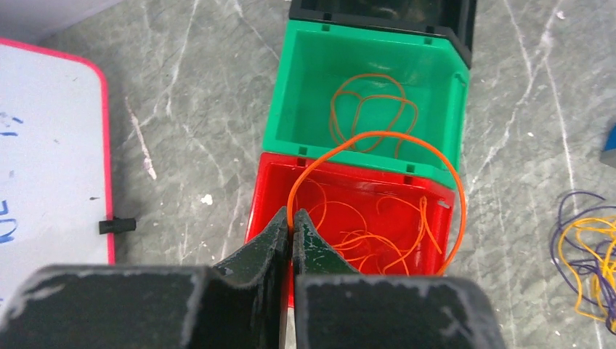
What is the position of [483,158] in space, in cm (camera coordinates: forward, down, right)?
(32.9, -1.9, 18.6)

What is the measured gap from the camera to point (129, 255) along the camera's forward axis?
0.34m

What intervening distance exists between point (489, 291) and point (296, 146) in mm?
244

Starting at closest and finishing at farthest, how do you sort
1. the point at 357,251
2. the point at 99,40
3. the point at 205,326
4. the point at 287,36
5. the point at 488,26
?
the point at 205,326 → the point at 287,36 → the point at 357,251 → the point at 488,26 → the point at 99,40

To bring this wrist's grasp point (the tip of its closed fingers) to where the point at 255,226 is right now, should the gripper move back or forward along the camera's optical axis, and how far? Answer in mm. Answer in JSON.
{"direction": "forward", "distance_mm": 109}

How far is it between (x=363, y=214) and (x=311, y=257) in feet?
0.82

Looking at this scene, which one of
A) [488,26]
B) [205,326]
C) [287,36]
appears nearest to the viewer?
[205,326]

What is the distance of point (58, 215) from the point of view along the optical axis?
28.2 centimetres

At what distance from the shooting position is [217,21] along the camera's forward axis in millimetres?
368

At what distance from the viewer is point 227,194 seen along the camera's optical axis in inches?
13.45

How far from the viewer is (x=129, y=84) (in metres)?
0.36

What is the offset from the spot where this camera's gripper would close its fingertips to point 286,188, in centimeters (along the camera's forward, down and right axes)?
(13.9, -0.6, -1.3)

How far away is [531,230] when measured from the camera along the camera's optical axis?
0.32 m

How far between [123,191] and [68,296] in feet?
1.20

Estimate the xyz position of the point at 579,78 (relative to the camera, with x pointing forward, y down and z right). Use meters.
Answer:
(0.333, -0.106, 0.292)

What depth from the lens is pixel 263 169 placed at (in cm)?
26.3

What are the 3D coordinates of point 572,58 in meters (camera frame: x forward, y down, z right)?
(0.336, -0.128, 0.287)

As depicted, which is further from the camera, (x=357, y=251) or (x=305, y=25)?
(x=357, y=251)

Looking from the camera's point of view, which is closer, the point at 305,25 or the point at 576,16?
the point at 305,25

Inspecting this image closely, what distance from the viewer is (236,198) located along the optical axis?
0.34 meters

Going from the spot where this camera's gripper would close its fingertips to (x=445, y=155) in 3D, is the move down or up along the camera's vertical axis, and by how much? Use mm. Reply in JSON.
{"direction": "up", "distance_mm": 37}

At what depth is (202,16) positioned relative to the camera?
37.0cm

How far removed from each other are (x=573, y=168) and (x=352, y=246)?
243 millimetres

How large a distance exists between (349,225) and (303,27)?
0.20m

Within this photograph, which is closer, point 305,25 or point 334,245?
point 305,25

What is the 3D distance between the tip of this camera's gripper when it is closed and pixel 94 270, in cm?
11.6

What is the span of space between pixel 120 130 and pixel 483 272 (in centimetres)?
42.3
